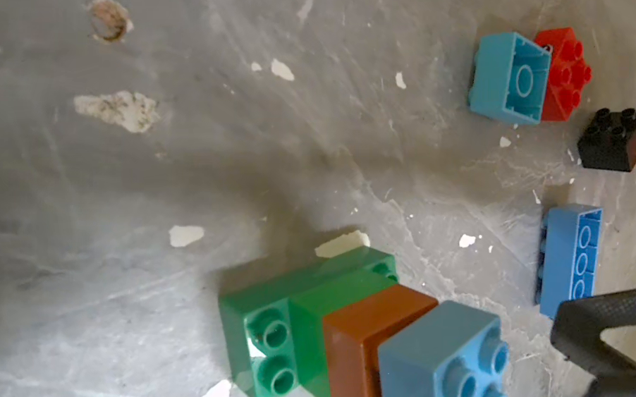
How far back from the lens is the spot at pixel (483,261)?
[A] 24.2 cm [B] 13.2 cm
A
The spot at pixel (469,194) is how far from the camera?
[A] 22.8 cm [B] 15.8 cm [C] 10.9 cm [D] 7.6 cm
A
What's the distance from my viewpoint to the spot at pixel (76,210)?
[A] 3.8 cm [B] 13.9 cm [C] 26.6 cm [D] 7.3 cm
B
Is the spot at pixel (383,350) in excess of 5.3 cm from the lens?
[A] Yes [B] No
A
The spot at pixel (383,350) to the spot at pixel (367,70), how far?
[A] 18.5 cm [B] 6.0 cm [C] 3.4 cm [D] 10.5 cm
D
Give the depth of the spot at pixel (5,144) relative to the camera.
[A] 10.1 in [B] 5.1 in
B
